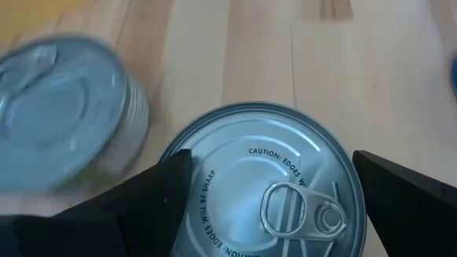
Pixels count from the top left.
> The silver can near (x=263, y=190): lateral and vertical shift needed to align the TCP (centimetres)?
0.6 centimeters left, then 0.4 centimeters down
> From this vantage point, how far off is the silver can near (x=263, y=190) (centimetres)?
9.7 centimeters
